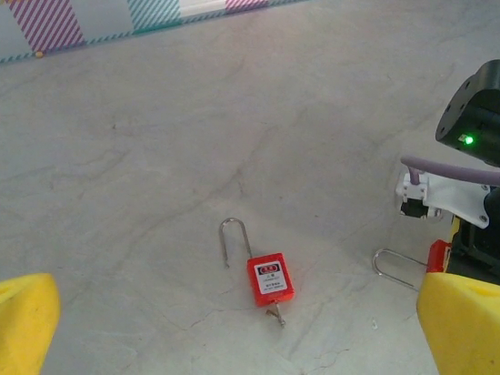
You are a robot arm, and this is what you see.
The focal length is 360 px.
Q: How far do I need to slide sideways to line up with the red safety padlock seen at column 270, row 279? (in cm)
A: 3.5 centimeters to the right
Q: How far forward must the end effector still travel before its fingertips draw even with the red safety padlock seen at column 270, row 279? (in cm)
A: About 20.3 centimeters
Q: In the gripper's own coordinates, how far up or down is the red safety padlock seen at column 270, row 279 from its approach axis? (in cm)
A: 19.8 centimeters down
